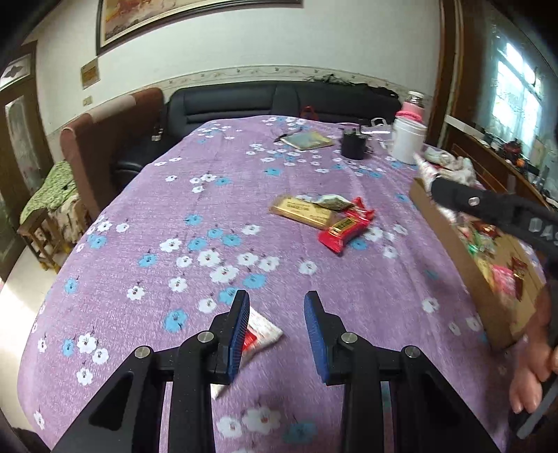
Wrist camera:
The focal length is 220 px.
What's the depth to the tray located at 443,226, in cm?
It's 23.4 cm away.
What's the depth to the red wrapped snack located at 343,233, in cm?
It's 23.1 cm away.
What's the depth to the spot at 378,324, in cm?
It's 16.9 cm away.
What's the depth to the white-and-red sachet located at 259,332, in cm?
It's 15.5 cm away.
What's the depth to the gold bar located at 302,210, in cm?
It's 26.6 cm away.
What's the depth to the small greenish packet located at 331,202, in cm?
It's 27.0 cm away.
